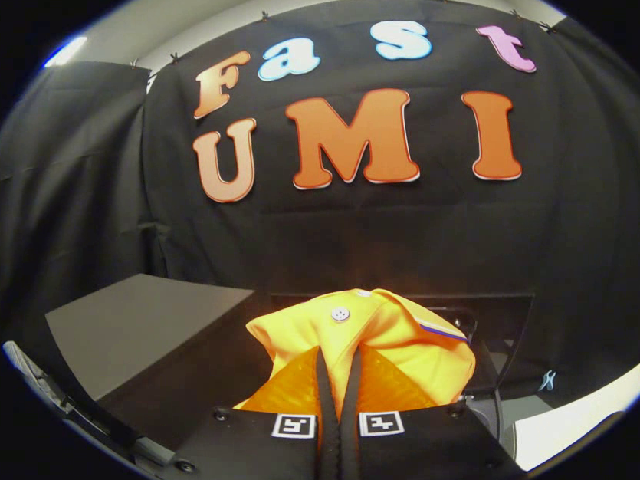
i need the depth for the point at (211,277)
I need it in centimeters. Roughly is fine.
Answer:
The z-distance from the camera to the point at (211,277) is 102 centimeters.
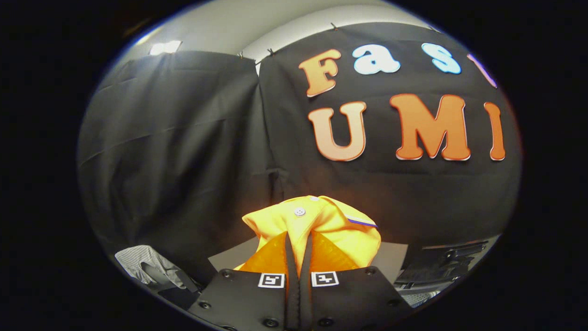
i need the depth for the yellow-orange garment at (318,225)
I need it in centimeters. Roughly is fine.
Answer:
The z-distance from the camera to the yellow-orange garment at (318,225) is 14 centimeters.
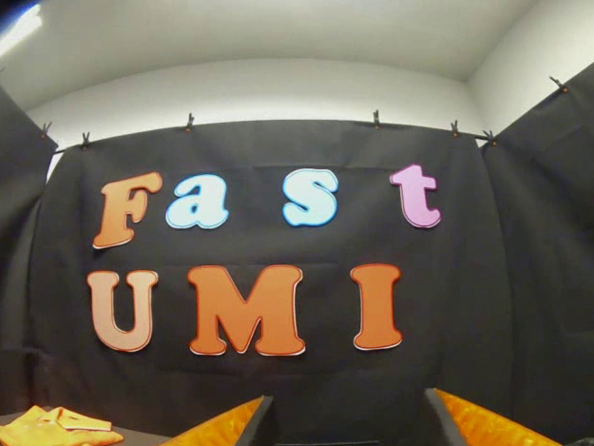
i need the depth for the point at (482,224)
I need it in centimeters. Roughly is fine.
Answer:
The z-distance from the camera to the point at (482,224) is 104 centimeters.
